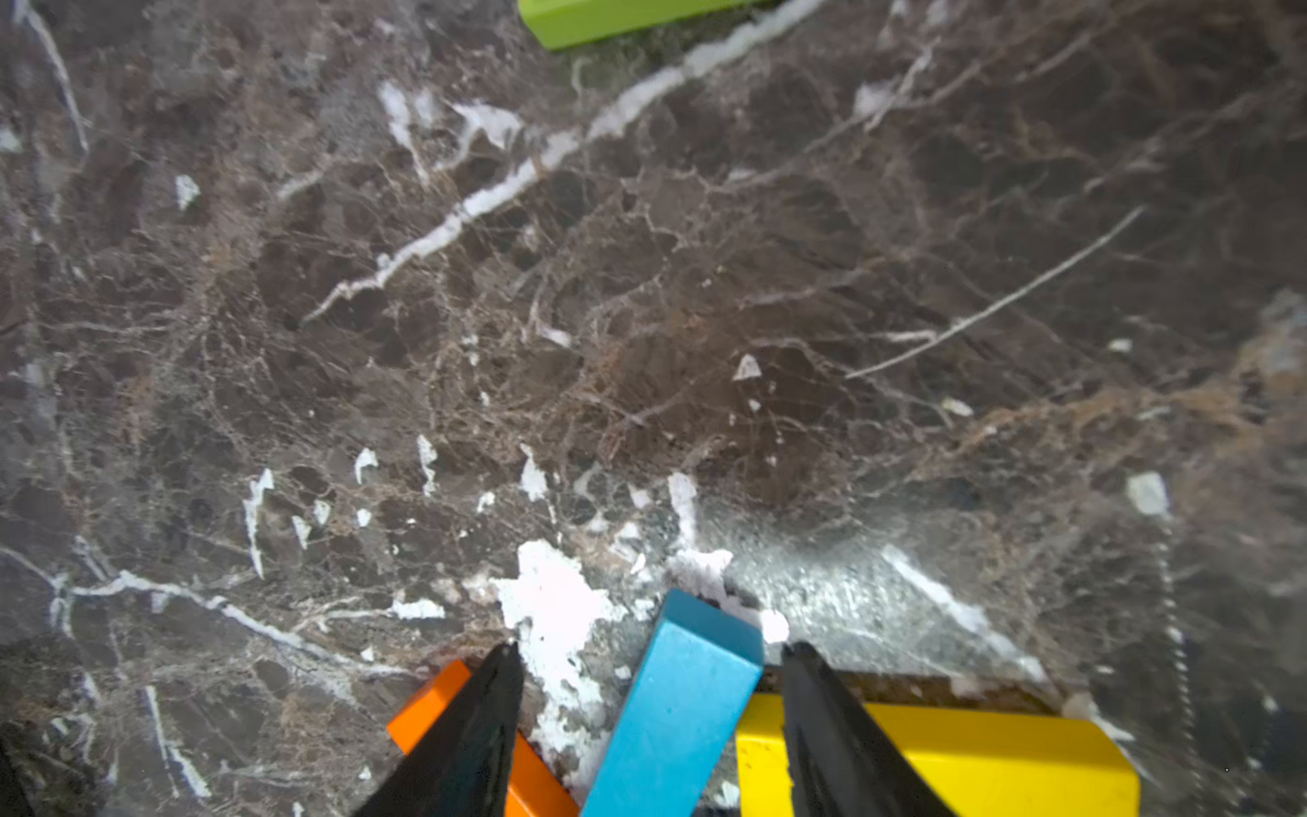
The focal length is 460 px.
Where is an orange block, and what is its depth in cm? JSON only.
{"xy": [538, 784], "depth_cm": 15.3}
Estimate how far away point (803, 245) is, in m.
0.111
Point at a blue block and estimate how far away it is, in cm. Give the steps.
Position in the image: (701, 670)
Edges: (625, 701), (727, 741)
Size in the image = √((727 - 625)² + (741 - 701)²) = 110 px
Physical size ≈ 2.9 cm
Depth = focal length × physical size / size in the image = 460 × 2.9 / 110 = 12.1 cm
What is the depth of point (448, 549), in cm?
15.2
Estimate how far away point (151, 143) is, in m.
0.149
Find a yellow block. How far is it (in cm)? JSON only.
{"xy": [1001, 764], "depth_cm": 10.9}
